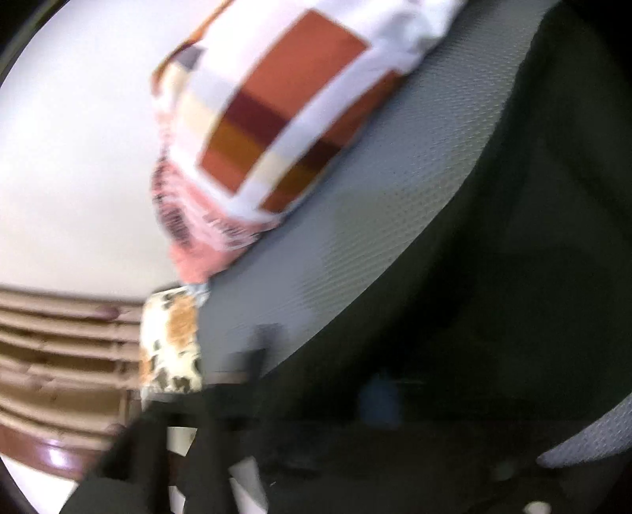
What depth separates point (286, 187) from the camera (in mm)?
204

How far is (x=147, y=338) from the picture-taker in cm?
72.5

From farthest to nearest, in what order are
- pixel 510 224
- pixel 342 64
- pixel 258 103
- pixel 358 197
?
pixel 358 197, pixel 258 103, pixel 342 64, pixel 510 224

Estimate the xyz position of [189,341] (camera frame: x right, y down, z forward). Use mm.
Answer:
(-402, 231, 668)

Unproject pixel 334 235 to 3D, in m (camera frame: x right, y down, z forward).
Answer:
(0.015, -0.027, 0.203)

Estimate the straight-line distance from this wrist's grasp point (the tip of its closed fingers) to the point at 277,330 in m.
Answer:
0.153

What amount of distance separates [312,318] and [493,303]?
159mm

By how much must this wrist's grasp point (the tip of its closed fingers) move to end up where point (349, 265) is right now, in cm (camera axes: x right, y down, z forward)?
(2.5, -3.8, 5.8)

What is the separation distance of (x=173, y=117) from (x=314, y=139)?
0.517ft

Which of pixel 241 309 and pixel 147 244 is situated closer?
pixel 241 309

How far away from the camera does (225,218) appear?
0.233 m

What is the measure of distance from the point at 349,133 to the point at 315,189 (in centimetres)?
6.9

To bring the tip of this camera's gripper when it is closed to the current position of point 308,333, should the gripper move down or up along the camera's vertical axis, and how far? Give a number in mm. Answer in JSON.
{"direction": "down", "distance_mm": 26}

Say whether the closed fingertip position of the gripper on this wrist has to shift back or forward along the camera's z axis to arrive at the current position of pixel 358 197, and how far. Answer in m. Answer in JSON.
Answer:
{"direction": "forward", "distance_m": 0.054}

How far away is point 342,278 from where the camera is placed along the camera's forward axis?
0.193 metres

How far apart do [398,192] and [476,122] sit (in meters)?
0.074

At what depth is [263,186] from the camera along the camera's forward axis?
0.647 ft

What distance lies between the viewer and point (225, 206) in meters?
0.218

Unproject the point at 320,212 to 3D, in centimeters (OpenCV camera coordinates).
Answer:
(0.3, -5.1, 22.1)

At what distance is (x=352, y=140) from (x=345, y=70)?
0.217 ft

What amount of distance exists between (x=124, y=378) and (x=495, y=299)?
1232 millimetres

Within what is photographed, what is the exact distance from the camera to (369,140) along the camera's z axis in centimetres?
17.4

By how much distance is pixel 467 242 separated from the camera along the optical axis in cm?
10.3

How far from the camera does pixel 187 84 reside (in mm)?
147

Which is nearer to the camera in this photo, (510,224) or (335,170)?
(510,224)

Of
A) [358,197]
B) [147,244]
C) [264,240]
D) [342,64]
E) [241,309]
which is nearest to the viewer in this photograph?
[342,64]
